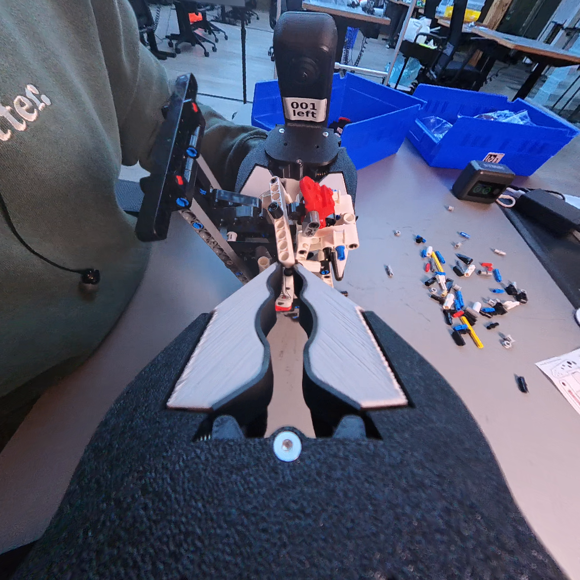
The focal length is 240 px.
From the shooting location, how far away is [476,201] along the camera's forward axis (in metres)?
0.476

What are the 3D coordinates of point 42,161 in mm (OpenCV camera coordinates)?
(-175, -91, 172)

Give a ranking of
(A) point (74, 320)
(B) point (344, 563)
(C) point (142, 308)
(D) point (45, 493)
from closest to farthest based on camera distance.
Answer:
(B) point (344, 563) < (D) point (45, 493) < (A) point (74, 320) < (C) point (142, 308)

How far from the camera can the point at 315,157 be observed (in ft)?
0.750

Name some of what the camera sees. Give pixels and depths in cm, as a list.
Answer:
- thin white beam (282, 232): 13.9 cm
- black bar (170, 157): 10.6 cm

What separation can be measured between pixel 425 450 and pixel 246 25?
21.336ft

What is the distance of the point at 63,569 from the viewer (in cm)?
3.7

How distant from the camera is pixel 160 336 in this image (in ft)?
0.783

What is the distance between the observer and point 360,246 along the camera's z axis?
1.172ft

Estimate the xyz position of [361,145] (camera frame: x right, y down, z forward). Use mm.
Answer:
(127, -257, 433)

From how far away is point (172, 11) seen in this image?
13.083 ft

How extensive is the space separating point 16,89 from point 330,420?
0.264 meters

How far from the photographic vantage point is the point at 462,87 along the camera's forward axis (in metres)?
2.806

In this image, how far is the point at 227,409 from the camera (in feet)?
0.210

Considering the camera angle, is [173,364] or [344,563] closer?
[344,563]

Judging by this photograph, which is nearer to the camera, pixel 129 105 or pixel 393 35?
pixel 129 105

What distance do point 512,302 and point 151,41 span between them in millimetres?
4479

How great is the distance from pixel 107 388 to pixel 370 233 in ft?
1.221
